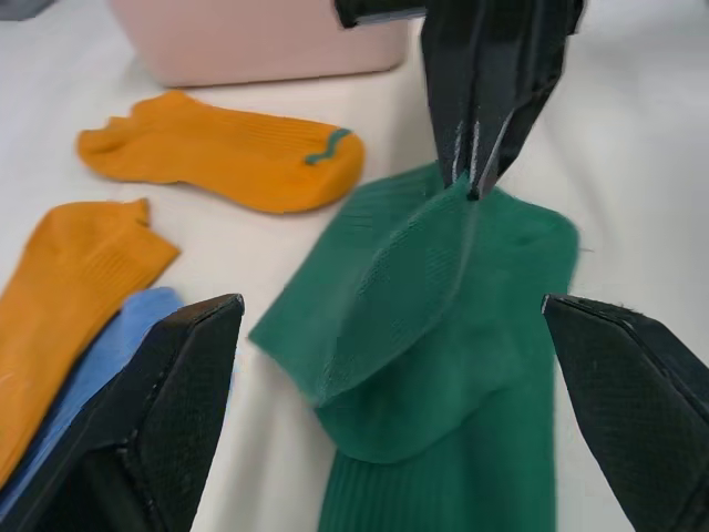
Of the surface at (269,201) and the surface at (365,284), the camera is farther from the surface at (269,201).
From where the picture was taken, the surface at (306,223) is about 0.24 m away.
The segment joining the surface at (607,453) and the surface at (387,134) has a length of 0.24 m.
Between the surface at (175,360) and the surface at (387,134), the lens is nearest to the surface at (175,360).
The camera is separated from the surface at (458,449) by 0.16 m.
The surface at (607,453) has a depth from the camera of 0.08 m.
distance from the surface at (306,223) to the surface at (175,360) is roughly 0.18 m
